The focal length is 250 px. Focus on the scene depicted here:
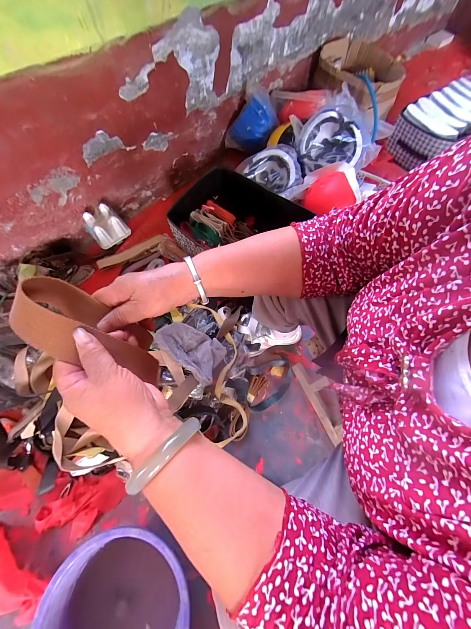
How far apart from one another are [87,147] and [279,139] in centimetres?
69.3

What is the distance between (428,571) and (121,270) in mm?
952

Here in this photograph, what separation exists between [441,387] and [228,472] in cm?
19.7

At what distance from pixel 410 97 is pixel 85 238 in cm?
208.2

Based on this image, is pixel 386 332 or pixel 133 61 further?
pixel 133 61

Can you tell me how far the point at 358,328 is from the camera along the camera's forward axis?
0.966 ft

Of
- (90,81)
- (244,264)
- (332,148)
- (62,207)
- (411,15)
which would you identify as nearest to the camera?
(244,264)

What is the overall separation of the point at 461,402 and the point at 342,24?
1.645 metres

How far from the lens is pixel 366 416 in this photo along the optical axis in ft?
0.891

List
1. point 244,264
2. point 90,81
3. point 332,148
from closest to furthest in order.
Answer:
1. point 244,264
2. point 90,81
3. point 332,148

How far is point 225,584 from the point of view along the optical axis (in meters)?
0.202

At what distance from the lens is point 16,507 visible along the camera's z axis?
69.7cm

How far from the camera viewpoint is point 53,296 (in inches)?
10.75

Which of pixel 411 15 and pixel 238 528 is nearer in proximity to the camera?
pixel 238 528

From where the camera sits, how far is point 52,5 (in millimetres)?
530

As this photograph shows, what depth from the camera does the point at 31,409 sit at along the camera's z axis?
0.723 meters

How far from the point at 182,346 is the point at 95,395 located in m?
0.453

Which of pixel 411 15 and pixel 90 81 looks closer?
pixel 90 81

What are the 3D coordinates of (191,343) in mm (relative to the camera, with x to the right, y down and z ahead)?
(-113, 69, 659)

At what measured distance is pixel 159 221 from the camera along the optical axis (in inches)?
40.21

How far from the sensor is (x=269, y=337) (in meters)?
0.757

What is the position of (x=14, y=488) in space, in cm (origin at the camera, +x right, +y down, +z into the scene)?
(-57.3, 44.5, 70.9)

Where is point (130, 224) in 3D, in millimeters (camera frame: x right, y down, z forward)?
(-424, -370, 1006)
